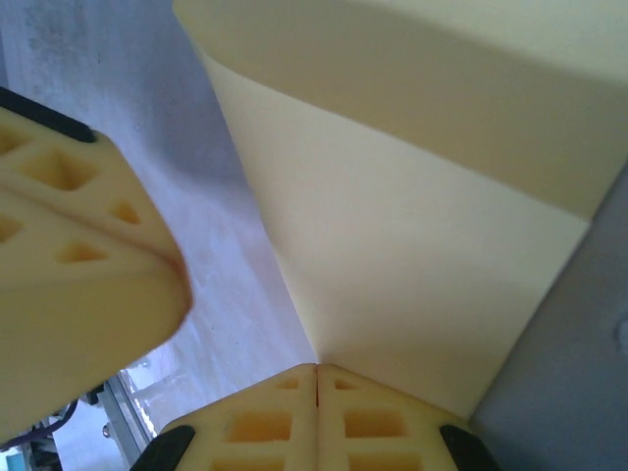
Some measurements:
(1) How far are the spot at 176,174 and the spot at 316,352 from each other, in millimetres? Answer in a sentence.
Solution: Measured in 3D, the distance from the spot at 176,174 to the spot at 316,352 is 89 millimetres.
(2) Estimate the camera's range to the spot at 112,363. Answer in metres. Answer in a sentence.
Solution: From the lens, the spot at 112,363 is about 0.063 metres away.
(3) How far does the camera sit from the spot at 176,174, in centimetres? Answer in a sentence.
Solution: The z-distance from the camera to the spot at 176,174 is 14.5 centimetres.
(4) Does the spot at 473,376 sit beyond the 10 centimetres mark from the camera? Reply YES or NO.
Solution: NO
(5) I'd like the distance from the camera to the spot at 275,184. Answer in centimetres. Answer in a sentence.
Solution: The spot at 275,184 sits 9.5 centimetres from the camera.
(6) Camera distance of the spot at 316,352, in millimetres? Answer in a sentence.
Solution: The estimated depth of the spot at 316,352 from the camera is 94 millimetres.
